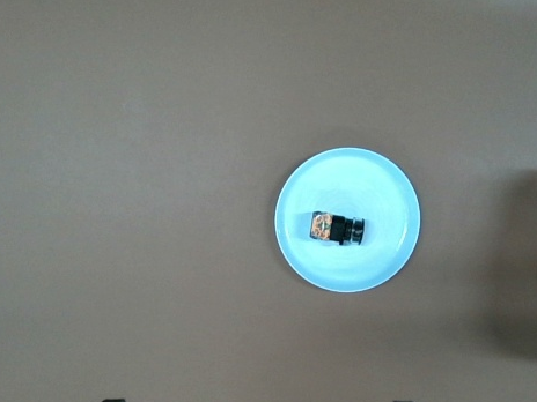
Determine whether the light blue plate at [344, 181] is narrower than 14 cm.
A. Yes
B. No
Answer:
B.
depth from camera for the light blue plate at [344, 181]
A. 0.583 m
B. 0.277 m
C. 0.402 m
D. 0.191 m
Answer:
A.
